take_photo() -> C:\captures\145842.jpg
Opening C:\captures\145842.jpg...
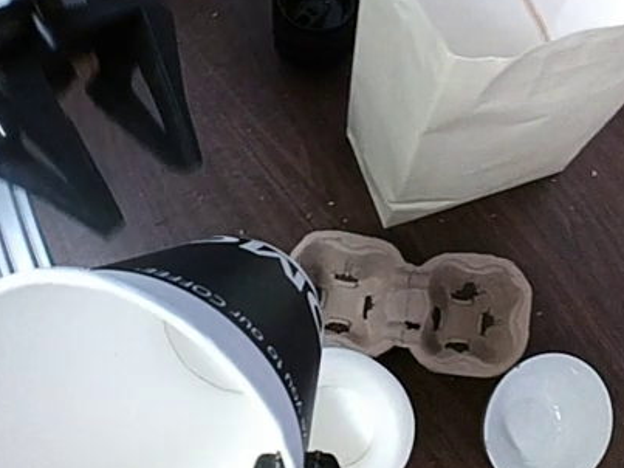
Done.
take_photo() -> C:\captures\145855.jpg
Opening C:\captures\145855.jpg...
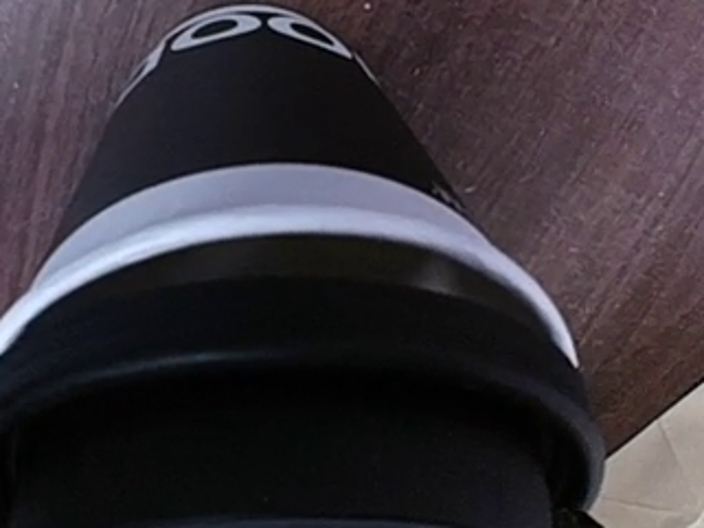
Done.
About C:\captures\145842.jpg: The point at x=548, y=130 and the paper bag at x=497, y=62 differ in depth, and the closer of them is the paper bag at x=497, y=62.
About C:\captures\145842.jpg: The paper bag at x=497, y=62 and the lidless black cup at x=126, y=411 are 0.24 meters apart.
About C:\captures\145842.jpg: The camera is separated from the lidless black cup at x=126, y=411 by 0.14 meters.
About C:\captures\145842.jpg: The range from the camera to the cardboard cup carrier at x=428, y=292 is 0.44 meters.
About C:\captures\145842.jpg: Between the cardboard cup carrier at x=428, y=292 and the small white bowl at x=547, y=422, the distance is 0.17 meters.
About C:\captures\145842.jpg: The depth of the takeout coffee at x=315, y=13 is 0.52 meters.
